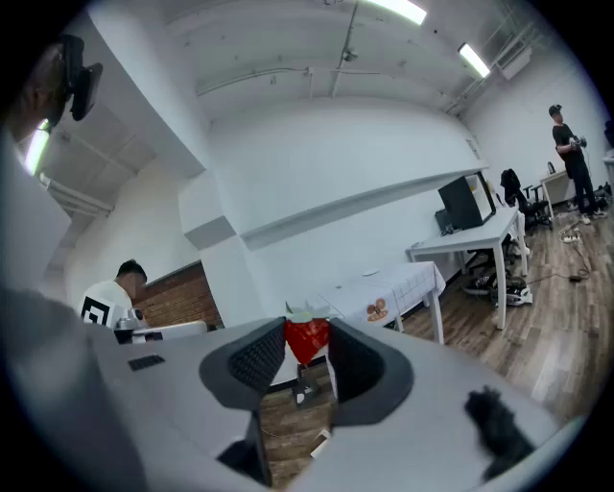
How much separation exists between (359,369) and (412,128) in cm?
265.6

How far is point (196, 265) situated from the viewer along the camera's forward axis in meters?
1.230

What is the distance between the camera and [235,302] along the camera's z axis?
3.370 ft

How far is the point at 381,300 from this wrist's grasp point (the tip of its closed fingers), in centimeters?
68.7

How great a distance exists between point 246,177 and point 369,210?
1.229 meters

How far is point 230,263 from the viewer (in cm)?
105.6

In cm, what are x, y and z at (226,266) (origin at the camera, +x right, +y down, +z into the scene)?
(-64.6, 17.1, 105.0)

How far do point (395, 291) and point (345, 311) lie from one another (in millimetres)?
283

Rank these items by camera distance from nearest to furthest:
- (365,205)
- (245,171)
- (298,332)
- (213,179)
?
(298,332), (213,179), (245,171), (365,205)

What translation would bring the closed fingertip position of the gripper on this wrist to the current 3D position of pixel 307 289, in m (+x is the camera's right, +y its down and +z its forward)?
(-0.004, 0.345, 1.150)

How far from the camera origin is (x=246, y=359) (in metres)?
0.061

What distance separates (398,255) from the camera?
136.1 centimetres

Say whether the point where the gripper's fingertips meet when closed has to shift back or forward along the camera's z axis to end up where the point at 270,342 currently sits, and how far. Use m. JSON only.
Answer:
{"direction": "back", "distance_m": 0.023}

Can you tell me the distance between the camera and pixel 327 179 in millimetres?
1229

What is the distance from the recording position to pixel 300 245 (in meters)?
1.294

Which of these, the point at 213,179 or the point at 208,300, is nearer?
the point at 213,179

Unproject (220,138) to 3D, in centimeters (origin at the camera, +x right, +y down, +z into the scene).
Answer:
(-95.2, -114.1, 120.8)

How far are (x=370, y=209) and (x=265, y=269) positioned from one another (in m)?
1.182

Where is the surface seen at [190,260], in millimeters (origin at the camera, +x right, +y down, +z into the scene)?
(-1068, 144, 1093)

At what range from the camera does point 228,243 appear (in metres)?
1.071

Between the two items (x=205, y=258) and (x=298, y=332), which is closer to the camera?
(x=298, y=332)

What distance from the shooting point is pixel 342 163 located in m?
1.266

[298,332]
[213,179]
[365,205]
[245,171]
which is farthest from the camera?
[365,205]

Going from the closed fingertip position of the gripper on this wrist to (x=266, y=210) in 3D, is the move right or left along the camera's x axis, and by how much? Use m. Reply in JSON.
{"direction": "left", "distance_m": 0.343}

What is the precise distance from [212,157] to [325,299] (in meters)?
1.682

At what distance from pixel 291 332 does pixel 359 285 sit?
3.164 feet

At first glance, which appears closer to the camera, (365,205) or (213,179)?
(213,179)
